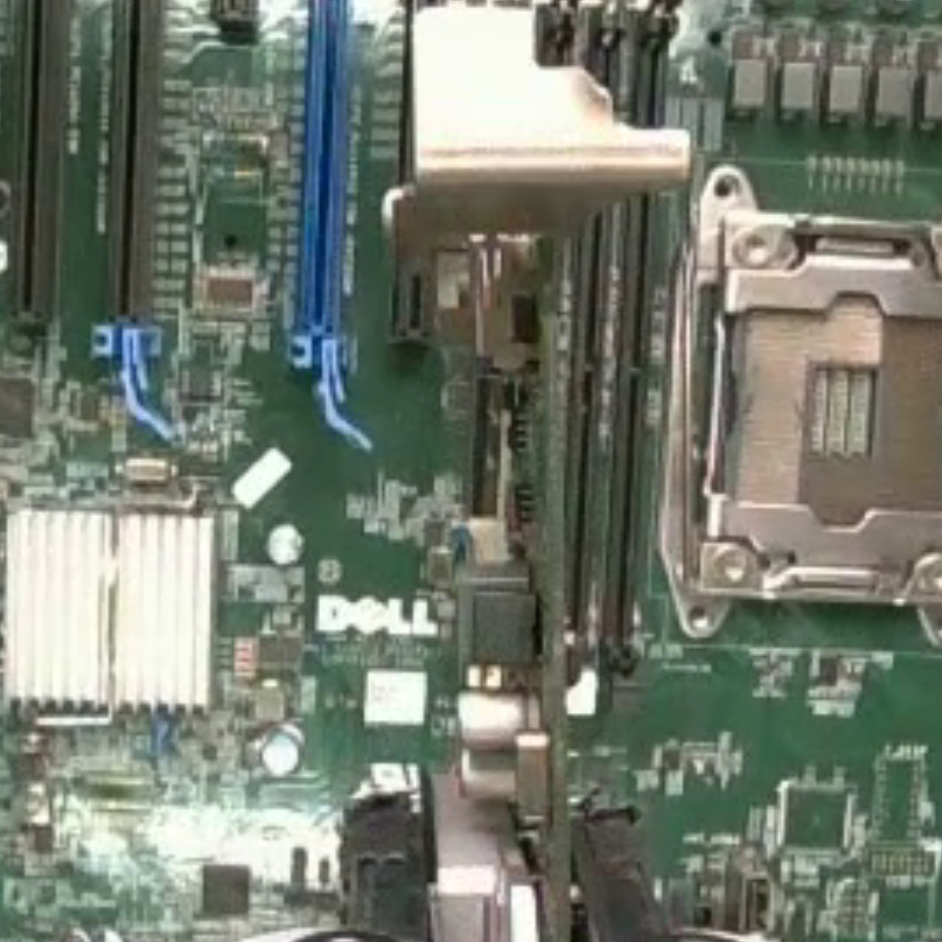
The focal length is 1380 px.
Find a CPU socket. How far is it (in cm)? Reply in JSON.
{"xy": [842, 344], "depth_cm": 29.8}
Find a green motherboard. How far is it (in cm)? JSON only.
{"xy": [831, 768], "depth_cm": 30.7}
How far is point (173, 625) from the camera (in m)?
0.293
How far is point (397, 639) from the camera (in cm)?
30.2
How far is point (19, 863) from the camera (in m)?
0.302
